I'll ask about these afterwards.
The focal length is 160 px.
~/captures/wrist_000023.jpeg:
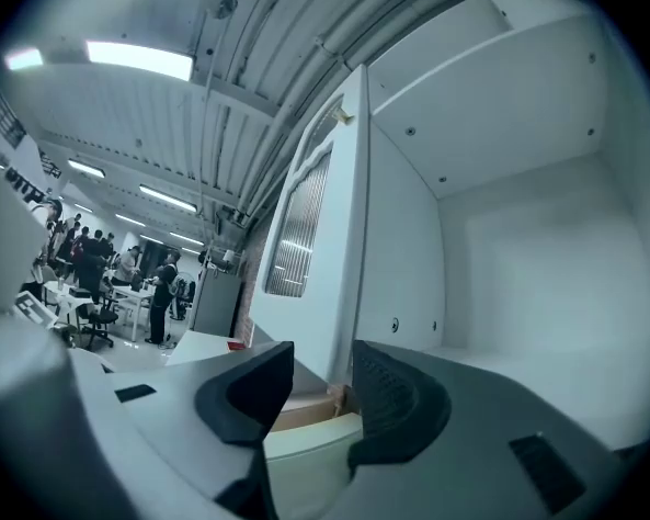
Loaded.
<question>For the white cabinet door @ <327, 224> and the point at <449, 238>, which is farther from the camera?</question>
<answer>The point at <449, 238></answer>
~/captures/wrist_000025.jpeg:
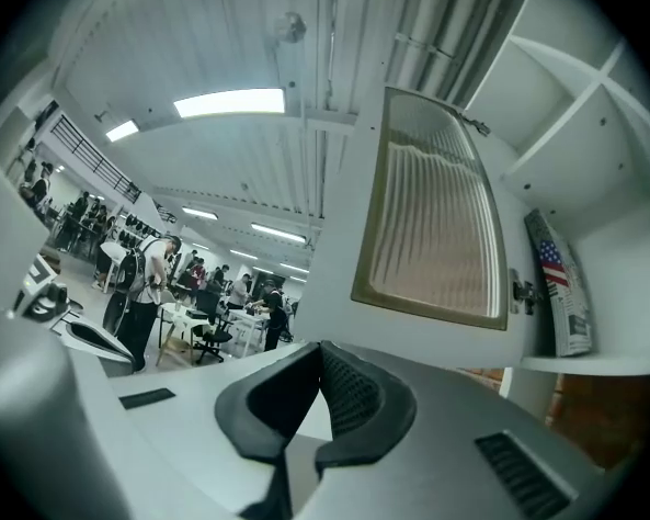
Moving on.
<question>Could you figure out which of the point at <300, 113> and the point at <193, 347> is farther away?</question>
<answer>The point at <193, 347></answer>
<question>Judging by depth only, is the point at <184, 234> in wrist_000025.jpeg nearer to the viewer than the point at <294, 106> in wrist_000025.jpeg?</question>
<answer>No</answer>
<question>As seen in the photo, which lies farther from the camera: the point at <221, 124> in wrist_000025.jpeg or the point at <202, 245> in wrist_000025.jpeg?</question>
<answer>The point at <202, 245> in wrist_000025.jpeg</answer>
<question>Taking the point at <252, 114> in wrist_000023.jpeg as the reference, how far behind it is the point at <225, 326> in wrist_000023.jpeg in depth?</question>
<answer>Around 858 millimeters</answer>
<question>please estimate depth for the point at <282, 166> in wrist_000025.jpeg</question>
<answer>Around 2023 millimeters</answer>
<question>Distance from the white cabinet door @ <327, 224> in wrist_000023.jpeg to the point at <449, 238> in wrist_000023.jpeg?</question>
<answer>Around 273 millimeters</answer>
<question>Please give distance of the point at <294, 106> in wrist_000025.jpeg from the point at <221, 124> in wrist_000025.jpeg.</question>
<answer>Around 1077 millimeters</answer>
